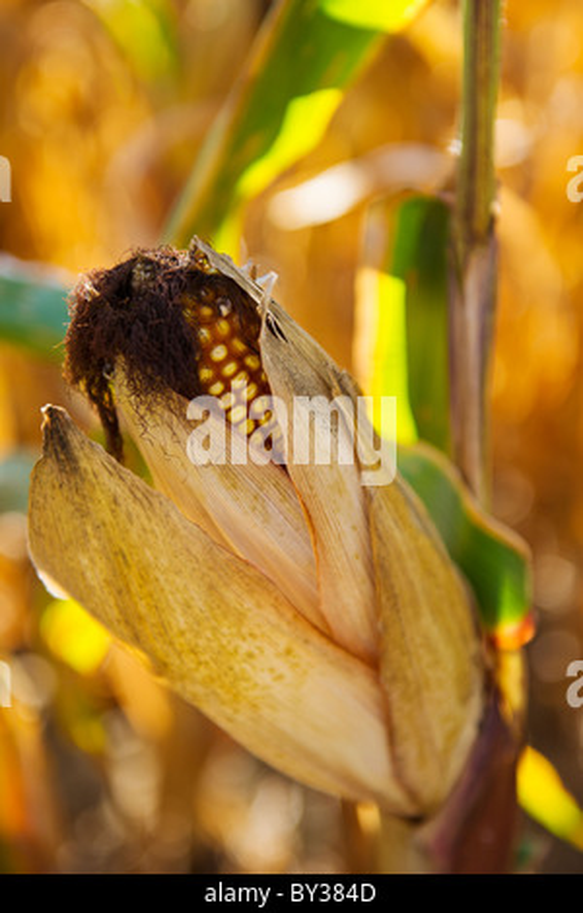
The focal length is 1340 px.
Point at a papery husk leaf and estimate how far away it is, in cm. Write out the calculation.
Location: (383, 572)
Edge pixels: (197, 241), (457, 777)
Apparent size = √((457 − 197)² + (777 − 241)²) = 596 px
Actual size ≈ 17.6 cm
Depth = focal length × actual size / apparent size = 1340 × 17.6 / 596 = 39.6 cm
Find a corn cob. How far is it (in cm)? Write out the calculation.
Location: (234, 366)
Edge pixels: (201, 288), (267, 449)
Apparent size = √((267 − 201)² + (449 − 288)²) = 174 px
Actual size ≈ 4.7 cm
Depth = focal length × actual size / apparent size = 1340 × 4.7 / 174 = 36.2 cm
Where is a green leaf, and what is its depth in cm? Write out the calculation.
Location: (426, 313)
Edge pixels: (418, 197), (440, 449)
Apparent size = √((440 − 418)² + (449 − 197)²) = 253 px
Actual size ≈ 8.6 cm
Depth = focal length × actual size / apparent size = 1340 × 8.6 / 253 = 45.5 cm
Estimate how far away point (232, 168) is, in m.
0.473
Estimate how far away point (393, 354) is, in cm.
46.3
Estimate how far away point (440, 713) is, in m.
0.414
